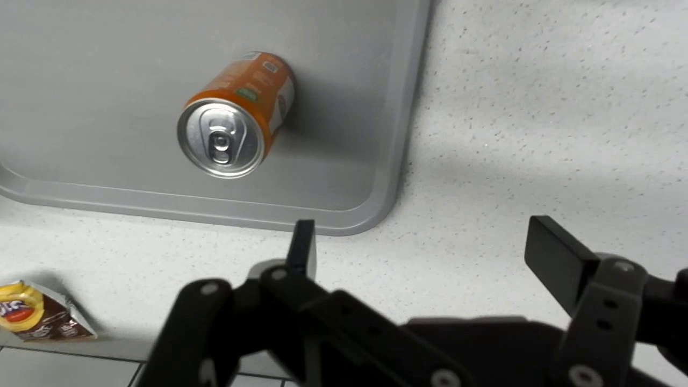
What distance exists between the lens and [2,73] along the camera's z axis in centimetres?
33.4

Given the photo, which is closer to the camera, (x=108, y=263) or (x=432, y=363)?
(x=432, y=363)

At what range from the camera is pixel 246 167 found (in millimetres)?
249

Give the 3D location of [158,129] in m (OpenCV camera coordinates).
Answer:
(-0.170, -0.054, 0.352)

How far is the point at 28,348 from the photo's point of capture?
559mm

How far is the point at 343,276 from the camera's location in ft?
1.446

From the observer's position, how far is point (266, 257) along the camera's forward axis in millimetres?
433

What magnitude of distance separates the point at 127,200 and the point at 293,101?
20.3cm

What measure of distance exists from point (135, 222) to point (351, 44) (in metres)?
0.296

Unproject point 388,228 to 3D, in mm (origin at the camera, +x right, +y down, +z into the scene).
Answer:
(41, 40, 400)

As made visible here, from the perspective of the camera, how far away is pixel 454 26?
0.962ft

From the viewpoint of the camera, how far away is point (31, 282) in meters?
0.450

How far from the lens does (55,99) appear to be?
34.4cm

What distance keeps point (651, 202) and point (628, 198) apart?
2.2cm

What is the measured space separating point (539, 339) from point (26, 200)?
47.1 centimetres

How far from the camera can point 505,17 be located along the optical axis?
0.288 meters

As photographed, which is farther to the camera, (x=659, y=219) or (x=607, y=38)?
(x=659, y=219)

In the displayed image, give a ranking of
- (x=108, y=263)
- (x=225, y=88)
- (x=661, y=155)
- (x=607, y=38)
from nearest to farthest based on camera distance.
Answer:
1. (x=225, y=88)
2. (x=607, y=38)
3. (x=661, y=155)
4. (x=108, y=263)

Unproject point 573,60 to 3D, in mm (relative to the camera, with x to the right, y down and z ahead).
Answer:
(173, -99, 301)

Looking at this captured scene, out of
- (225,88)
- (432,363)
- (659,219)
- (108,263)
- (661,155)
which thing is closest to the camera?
(432,363)

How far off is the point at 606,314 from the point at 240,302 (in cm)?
8.9

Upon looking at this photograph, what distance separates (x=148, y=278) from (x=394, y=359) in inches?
18.34
